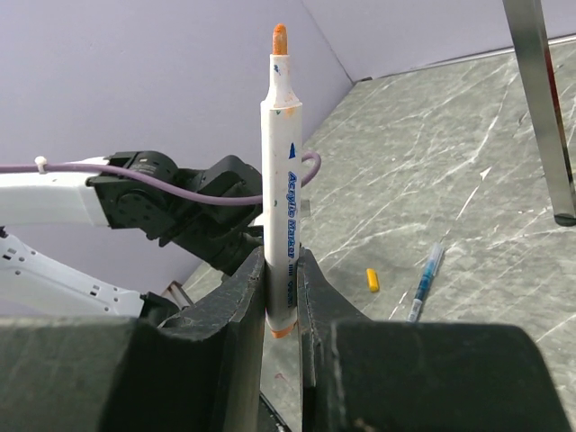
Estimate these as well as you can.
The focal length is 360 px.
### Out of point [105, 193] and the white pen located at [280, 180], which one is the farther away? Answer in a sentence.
Seen from the camera, of point [105, 193] and the white pen located at [280, 180] the further one is point [105, 193].

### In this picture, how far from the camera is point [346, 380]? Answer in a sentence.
Point [346, 380] has a depth from the camera of 3.1 centimetres.

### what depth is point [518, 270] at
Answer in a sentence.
Point [518, 270] has a depth from the camera of 37.1 centimetres.

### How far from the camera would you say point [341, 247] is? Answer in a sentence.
From where the picture was taken, point [341, 247] is about 56.7 centimetres away.

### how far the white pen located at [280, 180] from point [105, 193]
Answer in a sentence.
The real-world distance between the white pen located at [280, 180] and point [105, 193] is approximately 29.4 centimetres.

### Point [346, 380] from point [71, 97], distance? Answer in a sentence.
As the crow flies, point [346, 380] to point [71, 97] is 79.1 centimetres.

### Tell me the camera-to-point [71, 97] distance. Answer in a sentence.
The distance between the lens and point [71, 97] is 65.7 centimetres.

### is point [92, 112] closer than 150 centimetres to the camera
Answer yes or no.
Yes.

